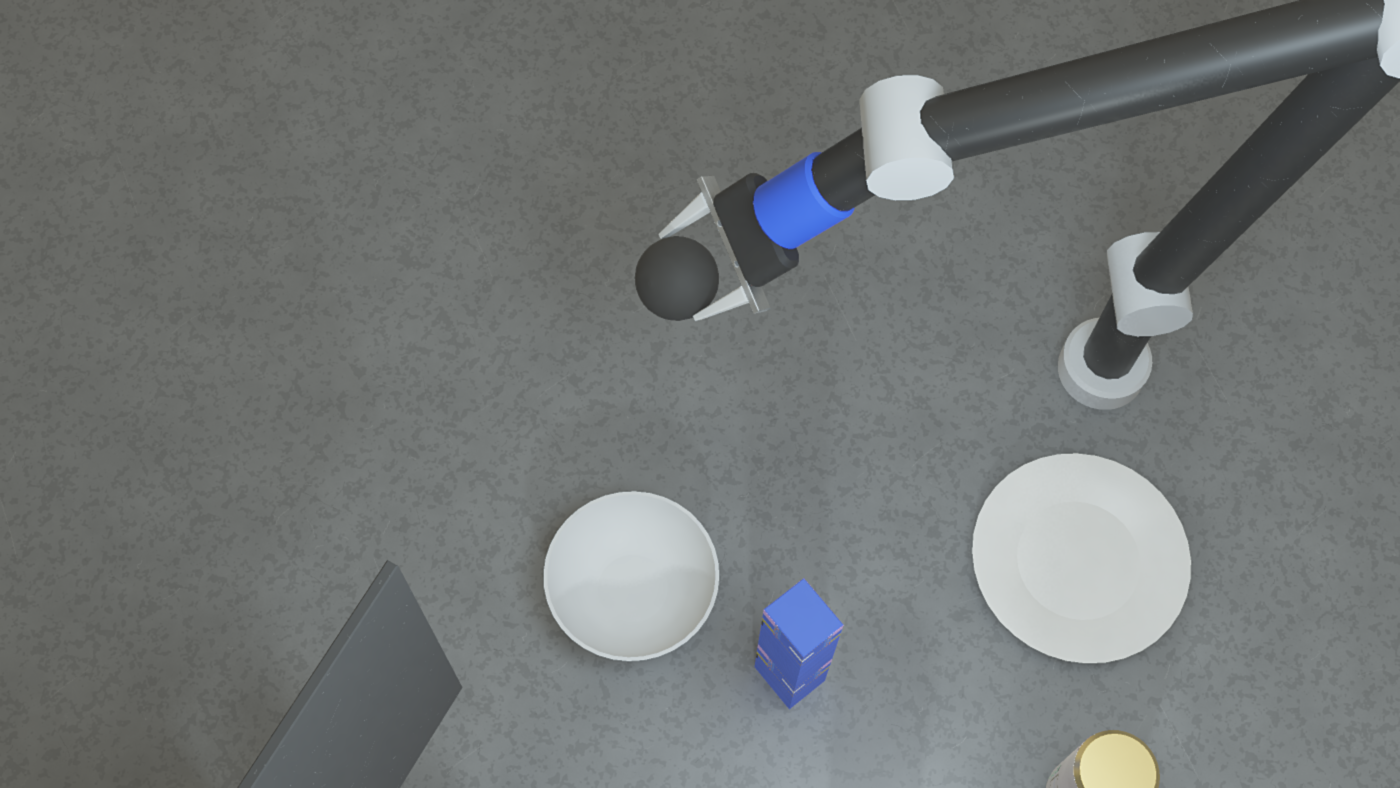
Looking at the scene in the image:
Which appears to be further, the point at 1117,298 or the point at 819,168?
the point at 1117,298

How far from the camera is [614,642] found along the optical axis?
147.8 cm

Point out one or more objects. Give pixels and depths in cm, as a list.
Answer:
- plate (1081,558): 152.2 cm
- bowl (631,576): 151.2 cm

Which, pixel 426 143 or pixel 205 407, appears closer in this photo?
pixel 205 407

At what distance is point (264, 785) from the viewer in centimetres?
101.0

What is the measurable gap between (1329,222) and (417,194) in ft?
2.837

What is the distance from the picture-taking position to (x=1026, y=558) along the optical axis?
1521mm

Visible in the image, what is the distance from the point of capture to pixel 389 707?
1.179 meters

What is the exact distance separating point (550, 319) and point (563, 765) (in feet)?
1.342

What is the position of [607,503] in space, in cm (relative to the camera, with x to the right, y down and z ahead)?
(-7.9, 9.4, 150.0)

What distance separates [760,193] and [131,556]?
65.5 centimetres

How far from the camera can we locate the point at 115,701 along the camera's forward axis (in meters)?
1.471

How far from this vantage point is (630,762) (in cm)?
145.6

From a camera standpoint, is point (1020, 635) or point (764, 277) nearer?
point (764, 277)

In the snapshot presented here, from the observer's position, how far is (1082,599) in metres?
1.508

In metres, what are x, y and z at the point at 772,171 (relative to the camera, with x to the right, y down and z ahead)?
(0.069, -0.213, 1.669)

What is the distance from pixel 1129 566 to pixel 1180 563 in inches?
1.69

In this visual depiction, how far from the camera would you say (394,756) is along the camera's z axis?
1.255 metres
